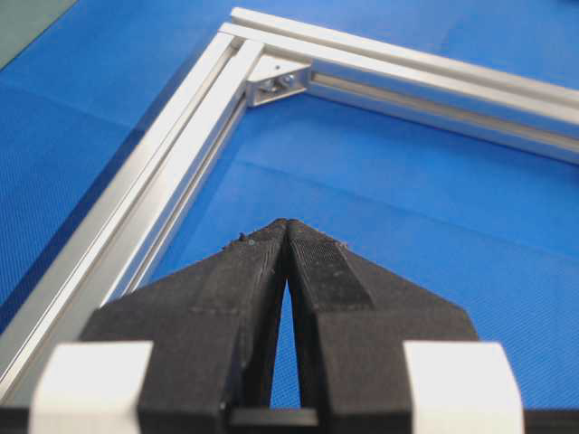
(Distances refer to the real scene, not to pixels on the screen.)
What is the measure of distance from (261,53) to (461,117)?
0.12 m

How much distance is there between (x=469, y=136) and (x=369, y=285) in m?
0.28

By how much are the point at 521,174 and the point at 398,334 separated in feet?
0.94

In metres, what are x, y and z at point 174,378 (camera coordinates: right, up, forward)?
(-0.011, -0.017, 0.060)

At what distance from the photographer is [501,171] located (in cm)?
32.5

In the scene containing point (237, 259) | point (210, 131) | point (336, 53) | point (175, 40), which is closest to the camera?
point (237, 259)

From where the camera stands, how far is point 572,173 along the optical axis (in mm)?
328

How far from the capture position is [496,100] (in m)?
0.32

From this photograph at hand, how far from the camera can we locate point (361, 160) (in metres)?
0.32

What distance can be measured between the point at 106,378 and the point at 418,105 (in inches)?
11.97

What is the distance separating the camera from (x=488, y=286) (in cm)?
27.3

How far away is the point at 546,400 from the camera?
0.780 ft

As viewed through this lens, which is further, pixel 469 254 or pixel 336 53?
pixel 336 53

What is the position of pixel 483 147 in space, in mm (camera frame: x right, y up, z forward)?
(119, 38, 336)

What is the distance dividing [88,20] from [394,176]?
0.769 feet

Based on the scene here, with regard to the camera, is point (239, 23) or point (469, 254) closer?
point (469, 254)

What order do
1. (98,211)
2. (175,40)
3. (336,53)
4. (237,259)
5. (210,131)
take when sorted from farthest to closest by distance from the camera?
(175,40) > (336,53) > (210,131) > (98,211) > (237,259)

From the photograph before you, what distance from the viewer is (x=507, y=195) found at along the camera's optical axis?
31.3 centimetres

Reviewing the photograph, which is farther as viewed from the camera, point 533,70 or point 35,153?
point 533,70

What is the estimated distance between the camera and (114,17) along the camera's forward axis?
393 mm

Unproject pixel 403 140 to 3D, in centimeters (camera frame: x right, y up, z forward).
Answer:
(7.2, 4.2, 33.3)

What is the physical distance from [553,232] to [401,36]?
17.8 centimetres

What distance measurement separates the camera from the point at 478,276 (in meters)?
0.28
